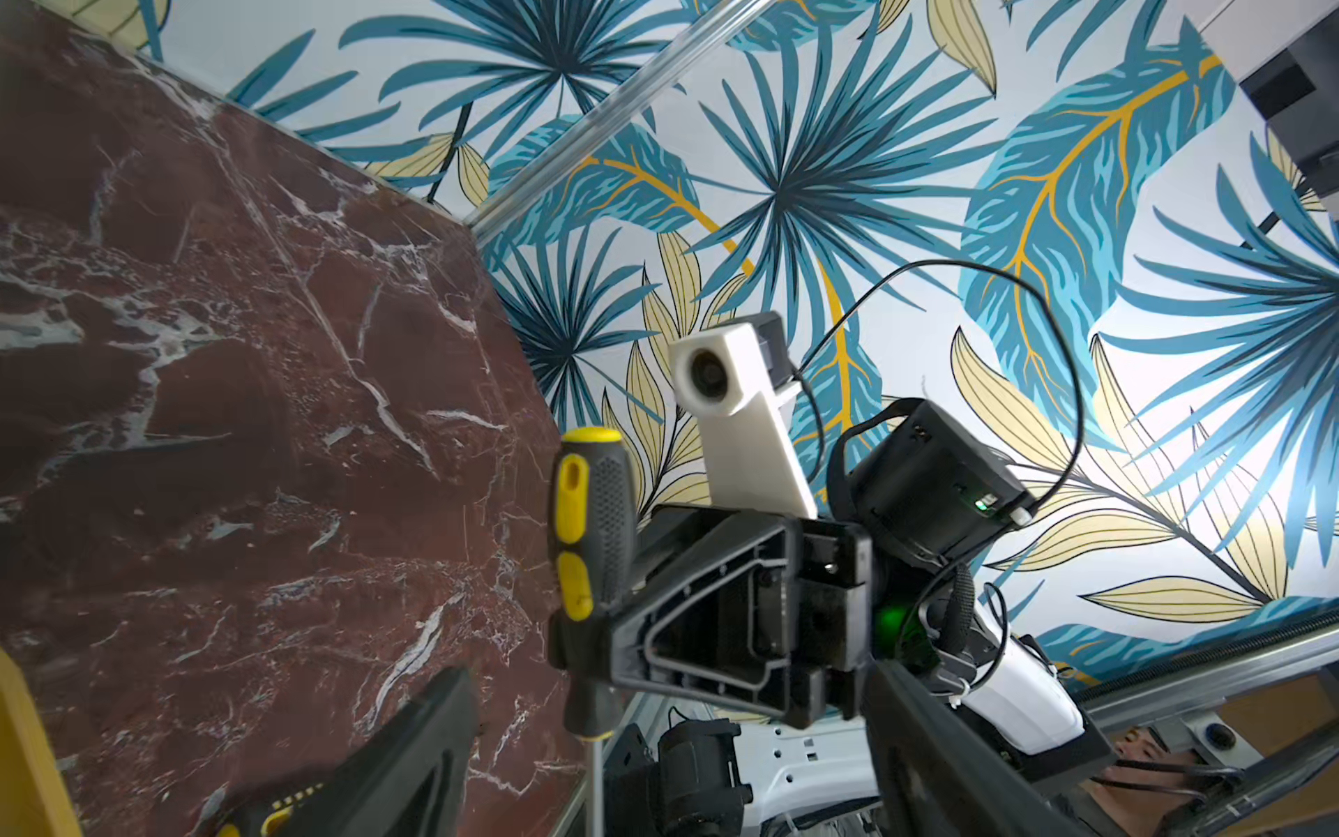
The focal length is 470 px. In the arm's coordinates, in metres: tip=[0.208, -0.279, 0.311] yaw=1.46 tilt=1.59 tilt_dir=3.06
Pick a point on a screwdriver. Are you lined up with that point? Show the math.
Screwdriver: at (593, 515)
Where the gripper would land, going straight down: below the picture
Error right in the picture ≈ -0.018 m
Error up in the picture ≈ 0.041 m
Picture right, in the arm's axes = (cos(yaw), sin(yaw)) = (cos(1.46), sin(1.46)) = (0.111, 0.994)
Picture up, in the arm's axes = (-sin(yaw), cos(yaw)) = (-0.994, 0.111)
Move = error right · picture right + error up · picture up = -0.018 · (0.111, 0.994) + 0.041 · (-0.994, 0.111) = (-0.043, -0.013) m
Goal = tip + move = (0.208, -0.279) + (-0.043, -0.013) = (0.165, -0.292) m
Distance to move = √((-0.043)² + (-0.013)²) = 0.045 m
Lined up (within 0.02 m)? 0.045 ≥ 0.02, so no
